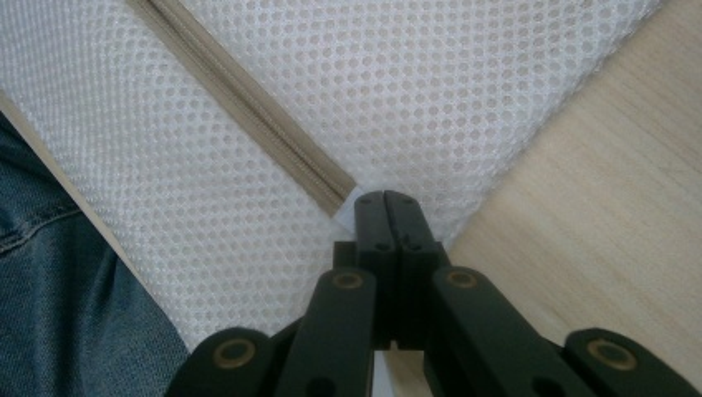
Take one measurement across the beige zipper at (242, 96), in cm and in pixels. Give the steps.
Physical size ≈ 1.4 cm
Edge pixels: (226, 112), (256, 83)
Size in pixels = sqrt((256 - 226)^2 + (112 - 83)^2) = 42 px
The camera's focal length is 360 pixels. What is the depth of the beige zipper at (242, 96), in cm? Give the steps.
Depth = focal length * physical size / size in pixels = 360 * 1.4 / 42 = 12.0 cm
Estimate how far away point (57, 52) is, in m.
0.14
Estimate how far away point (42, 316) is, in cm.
17.9
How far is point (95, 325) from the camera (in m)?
0.18
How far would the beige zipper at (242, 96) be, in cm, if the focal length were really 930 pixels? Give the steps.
Depth = focal length * physical size / size in pixels = 930 * 1.4 / 42 = 31.0 cm
